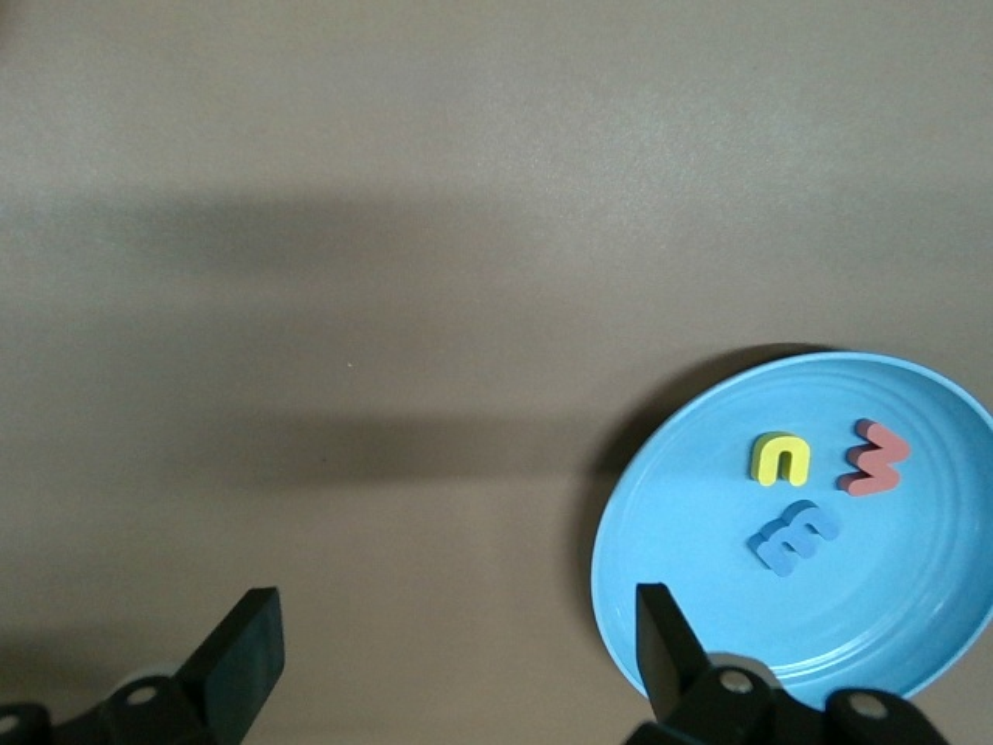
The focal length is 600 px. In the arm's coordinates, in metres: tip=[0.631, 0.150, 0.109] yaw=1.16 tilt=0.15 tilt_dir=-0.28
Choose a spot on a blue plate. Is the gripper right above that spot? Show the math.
Blue plate: at (931, 654)
Going straight down, the gripper lands at: (468, 442)
Gap right in the picture ≈ 0.224 m
Gap up in the picture ≈ -0.109 m
Picture right, in the arm's axes = (cos(yaw), sin(yaw)) = (cos(1.16), sin(1.16)) = (0.399, 0.917)
Picture up, in the arm's axes = (-sin(yaw), cos(yaw)) = (-0.917, 0.399)
Move = gap right · picture right + gap up · picture up = 0.224 · (0.399, 0.917) + (-0.109) · (-0.917, 0.399) = (0.189, 0.162) m
New position = tip + move = (0.631, 0.150) + (0.189, 0.162) = (0.820, 0.312) m
Length of the move = √(0.189² + 0.162²) = 0.249 m
Lined up (within 0.02 m)? 0.249 ≥ 0.02, so no
